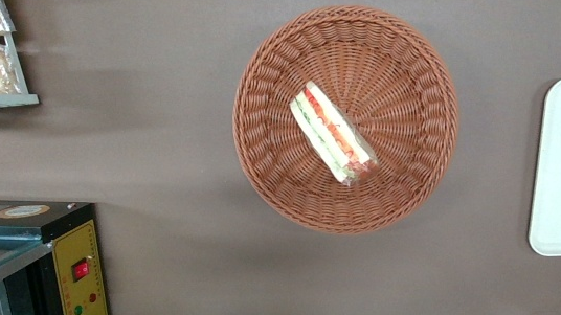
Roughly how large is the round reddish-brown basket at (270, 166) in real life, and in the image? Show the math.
Actual size ≈ 29.0 cm
Edges: (345, 6), (345, 232)
Apparent size = 232 - 6 = 226 px
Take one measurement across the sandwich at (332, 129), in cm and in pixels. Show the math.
Actual size ≈ 5.2 cm
Edges: (313, 145), (347, 119)
Apparent size = √((347 - 313)² + (145 - 119)²) = 43 px
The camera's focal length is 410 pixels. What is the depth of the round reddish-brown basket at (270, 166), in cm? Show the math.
Depth = focal length × actual size / apparent size = 410 × 29.0 / 226 = 52.6 cm
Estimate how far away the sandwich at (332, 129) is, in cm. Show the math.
Depth = focal length × actual size / apparent size = 410 × 5.2 / 43 = 49.6 cm
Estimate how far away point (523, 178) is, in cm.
59.9
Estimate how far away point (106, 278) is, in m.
0.651
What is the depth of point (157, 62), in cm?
56.1
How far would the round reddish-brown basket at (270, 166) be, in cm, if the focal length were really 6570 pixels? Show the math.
Depth = focal length × actual size / apparent size = 6570 × 29.0 / 226 = 843.1 cm
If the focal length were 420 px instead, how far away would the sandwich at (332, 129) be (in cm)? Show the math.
Depth = focal length × actual size / apparent size = 420 × 5.2 / 43 = 50.8 cm
